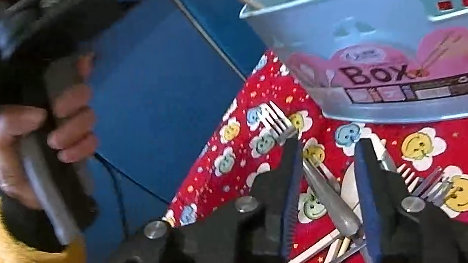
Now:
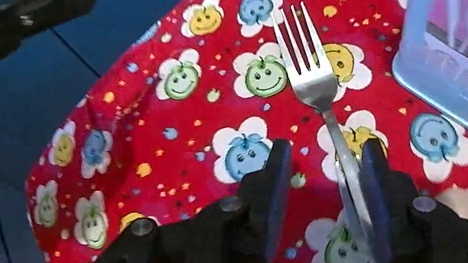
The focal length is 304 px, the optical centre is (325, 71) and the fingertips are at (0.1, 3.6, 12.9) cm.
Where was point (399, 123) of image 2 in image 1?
[328, 136]
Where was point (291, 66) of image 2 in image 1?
[275, 134]
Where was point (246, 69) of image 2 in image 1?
[256, 145]
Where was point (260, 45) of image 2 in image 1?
[260, 131]
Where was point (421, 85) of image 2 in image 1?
[332, 113]
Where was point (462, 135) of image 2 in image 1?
[363, 127]
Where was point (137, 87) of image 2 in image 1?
[205, 176]
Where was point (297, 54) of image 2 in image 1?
[276, 127]
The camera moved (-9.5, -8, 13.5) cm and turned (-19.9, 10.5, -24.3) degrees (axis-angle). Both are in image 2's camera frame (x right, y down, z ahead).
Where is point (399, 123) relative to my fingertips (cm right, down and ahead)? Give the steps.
Same point in image 1: (328, 136)
Lens distortion: small
With the camera's turn undone = (328, 136) rotated by (19.9, -10.5, 24.3) degrees = (268, 16)
Parallax in x = 268 - 399 = -131 px
Pixels from centre = 268 - 325 = -57 px
Depth = (focal length × move right - pixels from centre × move ahead) / parallax = (304 × (-9.5) - (-57) × 13.5) / (-131) = (-2888 - (-769.5)) / (-131) = -2118.5 / (-131) = 16.2 cm
Right of the camera ≈ 4.1 cm
Down from the camera ≈ 2.9 cm
From the fingertips = (right, down, depth) - fingertips = (4.1, 2.9, 16.2) - (0.1, 3.6, 12.9) = (4.0, -0.7, 3.3) cm
Would closing now pinch that exact spot? no
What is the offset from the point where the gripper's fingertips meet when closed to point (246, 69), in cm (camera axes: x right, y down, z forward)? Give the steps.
Same point in image 1: (256, 145)
Lens distortion: small
With the camera's turn undone = (256, 145) rotated by (19.9, -10.5, 24.3) degrees = (192, -7)
Parallax in y = -7 - 69 = -76 px
Pixels from centre = -7 - 71 = -78 px
Depth = (focal length × move down - pixels from centre × move ahead) / parallax = (304 × (-8) - (-78) × 13.5) / (-76) = (-2432 - (-1053)) / (-76) = -1379 / (-76) = 18.1 cm
Right of the camera = (x - centre x) × depth / focal length = (246 - 325) × 18.1 / 304 = -4.7 cm
Down from the camera = (y - centre y) × depth / focal length = (69 - 71) × 18.1 / 304 = -0.1 cm
From the fingertips = (right, down, depth) - fingertips = (-4.7, -0.1, 18.1) - (0.1, 3.6, 12.9) = (-4.8, -3.7, 5.2) cm
Would closing now pinch that exact spot? no
